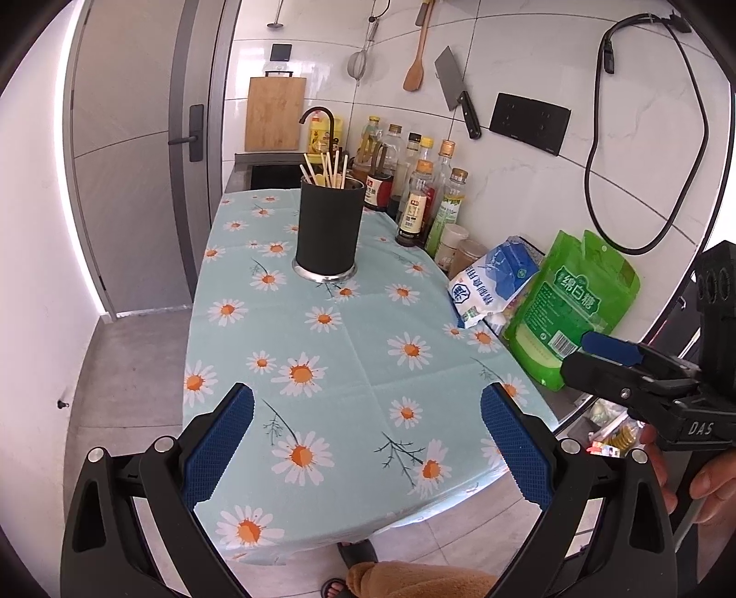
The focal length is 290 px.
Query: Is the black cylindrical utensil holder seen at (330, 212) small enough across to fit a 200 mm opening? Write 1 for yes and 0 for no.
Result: 1
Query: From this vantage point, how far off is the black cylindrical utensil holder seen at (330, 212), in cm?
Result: 41.1 cm
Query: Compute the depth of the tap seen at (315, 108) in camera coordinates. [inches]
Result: 35.8 in
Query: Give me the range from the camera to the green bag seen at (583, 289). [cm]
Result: 31.6 cm
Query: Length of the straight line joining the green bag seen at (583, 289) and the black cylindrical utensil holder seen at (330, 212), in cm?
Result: 38.9 cm
